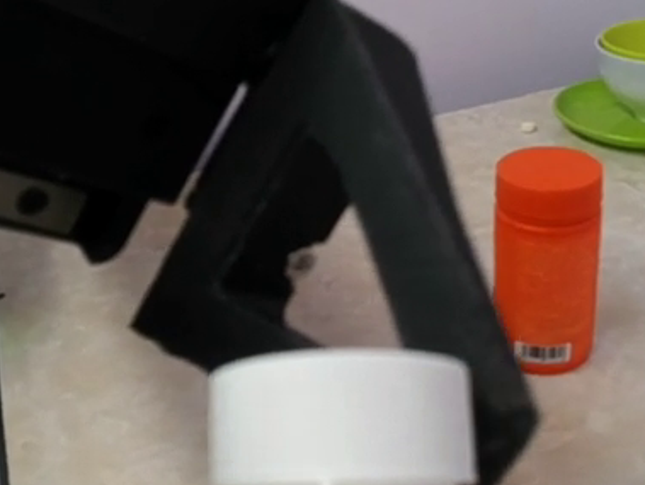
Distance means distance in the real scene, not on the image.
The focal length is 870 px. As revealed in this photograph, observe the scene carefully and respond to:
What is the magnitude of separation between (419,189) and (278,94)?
0.037 meters

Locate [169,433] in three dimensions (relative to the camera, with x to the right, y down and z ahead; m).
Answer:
(-0.077, 0.096, 0.427)

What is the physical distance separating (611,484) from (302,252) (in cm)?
27.4

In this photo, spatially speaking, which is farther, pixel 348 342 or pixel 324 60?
pixel 348 342

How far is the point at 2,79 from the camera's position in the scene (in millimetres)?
123

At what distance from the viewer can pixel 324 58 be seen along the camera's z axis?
13.0cm

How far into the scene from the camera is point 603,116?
711 millimetres

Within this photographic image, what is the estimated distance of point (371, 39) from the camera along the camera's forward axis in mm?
131

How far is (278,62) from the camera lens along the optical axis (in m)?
0.139

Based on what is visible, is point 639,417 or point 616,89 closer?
point 639,417

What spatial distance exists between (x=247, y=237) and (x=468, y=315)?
0.157 feet

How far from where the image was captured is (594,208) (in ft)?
1.298

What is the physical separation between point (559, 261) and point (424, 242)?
309 mm

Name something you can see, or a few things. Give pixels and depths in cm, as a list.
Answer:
- orange cylindrical plastic bottle (548, 261): 40.3 cm

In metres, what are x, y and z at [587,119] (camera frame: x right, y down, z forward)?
(0.222, -0.104, 0.708)

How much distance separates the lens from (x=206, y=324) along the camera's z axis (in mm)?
142

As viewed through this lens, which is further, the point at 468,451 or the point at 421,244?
the point at 421,244

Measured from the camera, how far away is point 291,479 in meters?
0.078
